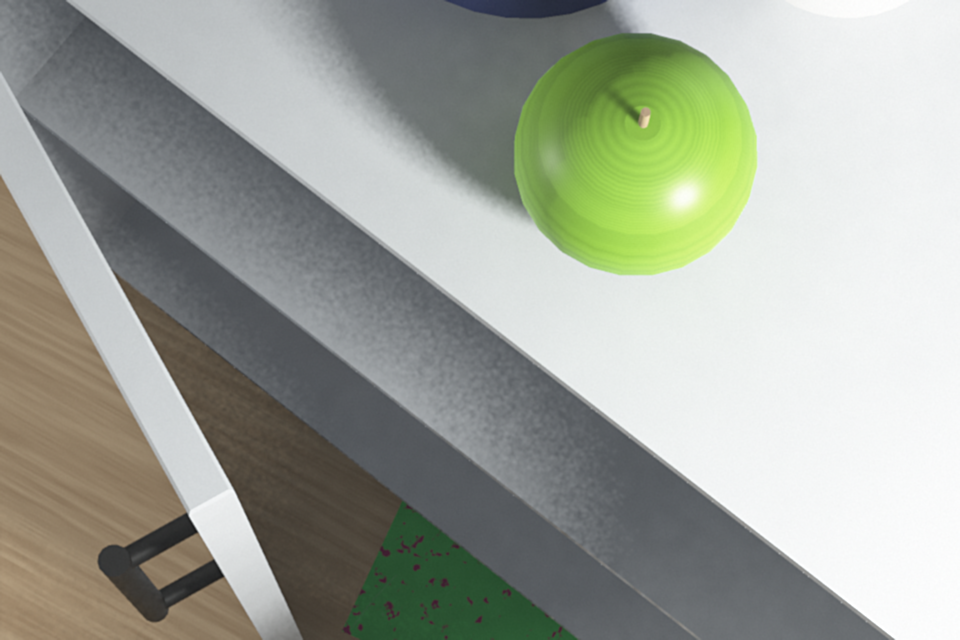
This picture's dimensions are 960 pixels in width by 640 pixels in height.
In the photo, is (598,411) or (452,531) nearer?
(598,411)

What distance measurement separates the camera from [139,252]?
1281 millimetres

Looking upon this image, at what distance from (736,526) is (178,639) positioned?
331mm

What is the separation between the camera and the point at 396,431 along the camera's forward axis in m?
1.265

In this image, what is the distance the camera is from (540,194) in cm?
75.2

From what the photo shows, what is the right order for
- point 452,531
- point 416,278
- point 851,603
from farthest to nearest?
point 452,531, point 416,278, point 851,603

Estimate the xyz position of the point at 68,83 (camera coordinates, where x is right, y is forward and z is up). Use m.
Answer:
(-0.153, 1.050, 0.088)

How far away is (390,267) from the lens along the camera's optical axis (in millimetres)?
1036

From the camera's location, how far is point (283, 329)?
1275mm

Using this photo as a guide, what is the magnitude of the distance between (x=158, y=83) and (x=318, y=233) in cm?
8.3

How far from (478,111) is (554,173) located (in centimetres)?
6.3

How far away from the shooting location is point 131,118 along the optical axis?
1.047 meters

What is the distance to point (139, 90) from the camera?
41.33 inches

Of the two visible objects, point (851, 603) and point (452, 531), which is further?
point (452, 531)

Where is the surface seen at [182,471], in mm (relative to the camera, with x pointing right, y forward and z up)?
(-82, 779, -42)

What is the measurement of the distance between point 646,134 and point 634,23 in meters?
0.079

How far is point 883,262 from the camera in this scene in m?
0.794

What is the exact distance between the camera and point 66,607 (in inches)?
49.33

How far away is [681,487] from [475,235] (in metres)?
0.253

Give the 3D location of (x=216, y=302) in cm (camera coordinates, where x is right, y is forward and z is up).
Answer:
(-11.9, 127.7, 0.8)

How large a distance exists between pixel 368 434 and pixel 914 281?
0.506 m

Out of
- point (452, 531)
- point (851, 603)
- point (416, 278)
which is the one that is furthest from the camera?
point (452, 531)
